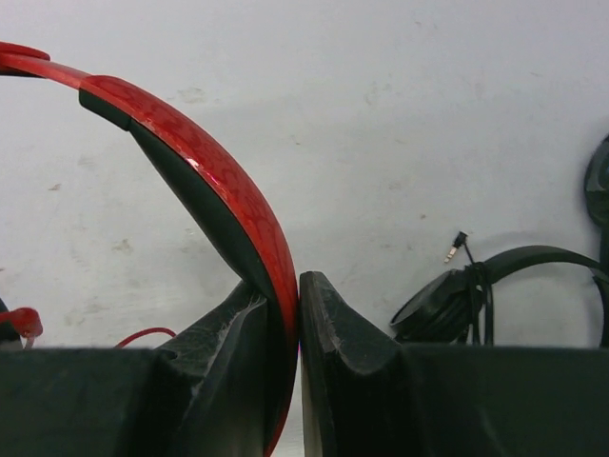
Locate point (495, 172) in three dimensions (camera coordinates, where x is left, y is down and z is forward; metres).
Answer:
(-0.171, -0.050, 0.374)

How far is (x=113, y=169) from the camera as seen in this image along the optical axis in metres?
0.392

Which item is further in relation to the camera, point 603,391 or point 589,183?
point 589,183

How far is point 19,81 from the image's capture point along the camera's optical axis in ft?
1.374

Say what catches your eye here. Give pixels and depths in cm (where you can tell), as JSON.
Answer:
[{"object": "band", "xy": [522, 258]}, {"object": "loose jack plug", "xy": [455, 246], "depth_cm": 34.4}, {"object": "red headband", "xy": [206, 170], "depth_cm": 10.7}]

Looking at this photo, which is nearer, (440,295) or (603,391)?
(603,391)

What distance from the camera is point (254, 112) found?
398 millimetres

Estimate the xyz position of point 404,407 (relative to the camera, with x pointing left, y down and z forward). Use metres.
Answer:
(-0.008, 0.014, 0.032)

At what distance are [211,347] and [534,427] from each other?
6.0 centimetres

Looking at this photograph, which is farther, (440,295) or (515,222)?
(515,222)

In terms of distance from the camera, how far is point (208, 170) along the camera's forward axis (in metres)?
0.107

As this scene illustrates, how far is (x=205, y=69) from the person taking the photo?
41.1cm

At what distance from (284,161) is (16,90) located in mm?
294

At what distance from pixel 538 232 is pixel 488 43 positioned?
0.189 metres

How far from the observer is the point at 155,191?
1.264ft

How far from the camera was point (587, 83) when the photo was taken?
0.388 metres

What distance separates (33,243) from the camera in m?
0.380

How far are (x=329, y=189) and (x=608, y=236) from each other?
8.76 inches
